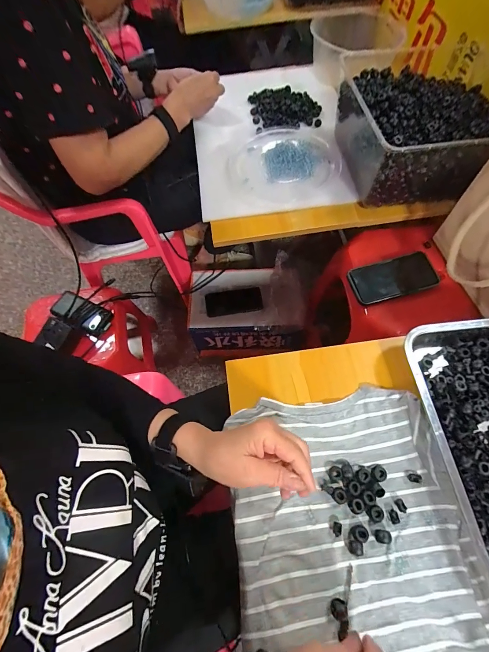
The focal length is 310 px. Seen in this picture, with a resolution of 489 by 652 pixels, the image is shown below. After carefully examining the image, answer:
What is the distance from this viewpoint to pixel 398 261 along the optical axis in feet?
1.980

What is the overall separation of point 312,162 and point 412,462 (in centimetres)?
61.9

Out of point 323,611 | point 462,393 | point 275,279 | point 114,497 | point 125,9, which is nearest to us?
point 114,497

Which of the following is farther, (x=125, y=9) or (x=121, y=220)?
(x=125, y=9)

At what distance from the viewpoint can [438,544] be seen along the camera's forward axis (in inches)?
13.71

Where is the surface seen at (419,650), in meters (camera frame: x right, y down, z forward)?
(0.177, 0.330, 0.313)

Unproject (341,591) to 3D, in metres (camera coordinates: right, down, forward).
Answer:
(0.105, 0.287, 0.333)

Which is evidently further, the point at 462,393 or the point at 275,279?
the point at 275,279

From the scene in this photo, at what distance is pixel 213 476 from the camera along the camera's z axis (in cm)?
32.2

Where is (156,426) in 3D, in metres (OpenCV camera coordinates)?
(-0.102, 0.117, 0.358)

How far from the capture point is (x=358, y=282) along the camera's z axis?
0.585m

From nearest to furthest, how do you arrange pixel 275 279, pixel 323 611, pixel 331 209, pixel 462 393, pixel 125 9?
pixel 323 611 → pixel 462 393 → pixel 331 209 → pixel 275 279 → pixel 125 9

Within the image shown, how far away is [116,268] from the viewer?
4.030ft

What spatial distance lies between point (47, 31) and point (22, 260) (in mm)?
1090

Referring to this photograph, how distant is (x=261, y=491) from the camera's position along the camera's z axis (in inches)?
14.99

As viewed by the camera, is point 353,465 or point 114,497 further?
point 353,465

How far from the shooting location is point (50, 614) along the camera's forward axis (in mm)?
201

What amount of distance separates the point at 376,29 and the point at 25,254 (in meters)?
1.505

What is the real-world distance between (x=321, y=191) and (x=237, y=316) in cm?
39.4

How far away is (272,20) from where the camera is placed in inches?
38.02

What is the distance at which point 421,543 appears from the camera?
0.350 meters

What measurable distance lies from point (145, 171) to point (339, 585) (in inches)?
31.75

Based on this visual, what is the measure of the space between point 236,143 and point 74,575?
793 millimetres
